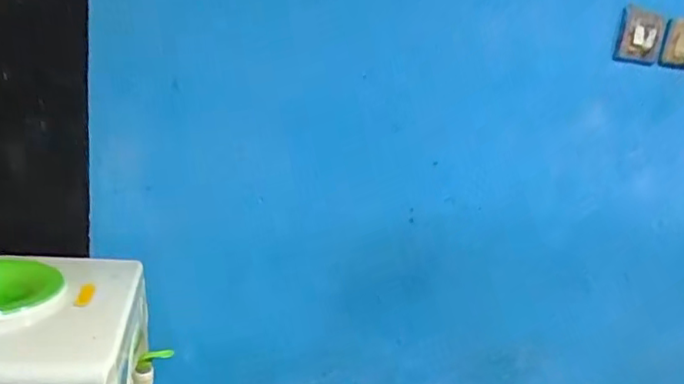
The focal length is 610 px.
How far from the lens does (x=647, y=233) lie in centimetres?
118.3

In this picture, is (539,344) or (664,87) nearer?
(664,87)

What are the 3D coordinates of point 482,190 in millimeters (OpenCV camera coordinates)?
(252, -2, 1085)

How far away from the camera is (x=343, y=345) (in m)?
1.085

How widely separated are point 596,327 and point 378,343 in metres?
0.460

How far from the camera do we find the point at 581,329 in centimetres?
120.3

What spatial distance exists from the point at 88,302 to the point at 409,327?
577 mm

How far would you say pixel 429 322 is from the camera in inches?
44.62

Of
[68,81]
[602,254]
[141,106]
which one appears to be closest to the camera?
[68,81]

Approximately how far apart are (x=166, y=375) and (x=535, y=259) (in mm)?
707

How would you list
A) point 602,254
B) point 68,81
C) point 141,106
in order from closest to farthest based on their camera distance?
1. point 68,81
2. point 141,106
3. point 602,254

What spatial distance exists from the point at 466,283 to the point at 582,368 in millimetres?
320

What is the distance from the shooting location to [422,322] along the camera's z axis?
1.128 metres

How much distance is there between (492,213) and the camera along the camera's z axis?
1111 millimetres

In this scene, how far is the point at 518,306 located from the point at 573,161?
302 mm

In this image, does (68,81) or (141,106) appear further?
(141,106)

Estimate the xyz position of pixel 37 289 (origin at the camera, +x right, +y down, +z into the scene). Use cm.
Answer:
(-39.8, 12.9, 80.2)

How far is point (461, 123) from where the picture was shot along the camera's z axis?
3.270 ft

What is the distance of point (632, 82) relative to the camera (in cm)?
106.1

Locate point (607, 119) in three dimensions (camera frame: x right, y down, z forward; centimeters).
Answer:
(47.9, -13.1, 108.3)

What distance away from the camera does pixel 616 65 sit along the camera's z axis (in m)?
1.056

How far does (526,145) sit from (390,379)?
50.1cm
